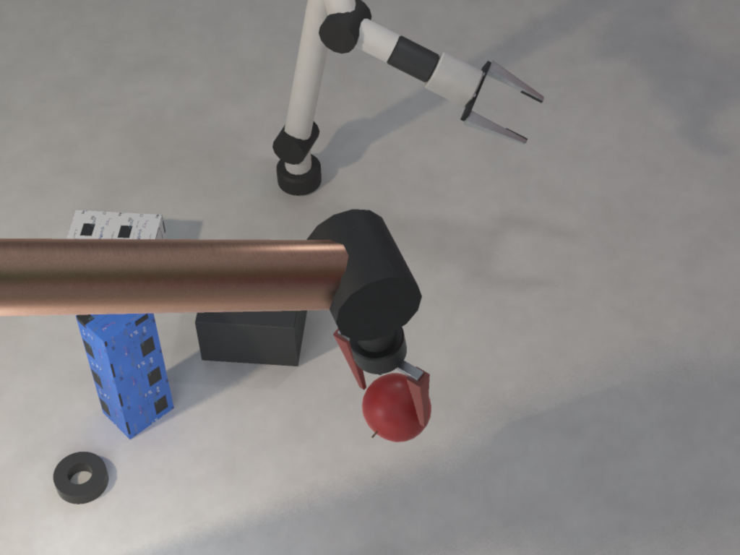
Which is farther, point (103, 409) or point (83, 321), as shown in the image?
point (103, 409)

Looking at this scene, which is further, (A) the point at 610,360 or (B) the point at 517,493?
(A) the point at 610,360

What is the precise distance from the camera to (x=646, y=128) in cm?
226.8

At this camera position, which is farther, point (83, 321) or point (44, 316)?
point (44, 316)

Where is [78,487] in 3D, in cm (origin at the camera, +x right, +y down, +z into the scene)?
(-37.4, 26.9, 182.8)

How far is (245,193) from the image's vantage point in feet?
7.198

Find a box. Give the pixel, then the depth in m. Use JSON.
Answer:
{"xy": [127, 368], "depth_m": 1.804}

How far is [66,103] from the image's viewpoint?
7.672ft

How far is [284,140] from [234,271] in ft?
2.494

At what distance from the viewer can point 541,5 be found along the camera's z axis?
2.476 m

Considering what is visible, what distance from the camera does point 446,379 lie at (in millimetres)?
1951

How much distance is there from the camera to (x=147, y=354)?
1817 millimetres

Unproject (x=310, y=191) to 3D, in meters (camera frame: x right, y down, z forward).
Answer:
(-0.091, -0.131, 2.183)

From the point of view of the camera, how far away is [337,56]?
2.400 m

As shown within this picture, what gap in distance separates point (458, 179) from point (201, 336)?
19.92 inches

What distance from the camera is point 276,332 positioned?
1917 mm

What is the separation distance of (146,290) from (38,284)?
0.102 meters

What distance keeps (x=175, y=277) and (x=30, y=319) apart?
2.476 ft
